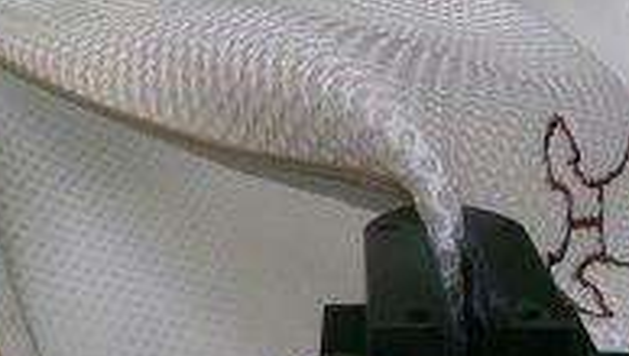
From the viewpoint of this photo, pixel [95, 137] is 9.7 in away.
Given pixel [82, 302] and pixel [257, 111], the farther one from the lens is pixel [82, 302].
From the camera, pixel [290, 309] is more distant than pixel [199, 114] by 2.4 in.
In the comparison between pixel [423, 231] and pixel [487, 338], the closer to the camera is pixel [487, 338].
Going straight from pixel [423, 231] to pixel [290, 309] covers 5.0 in.
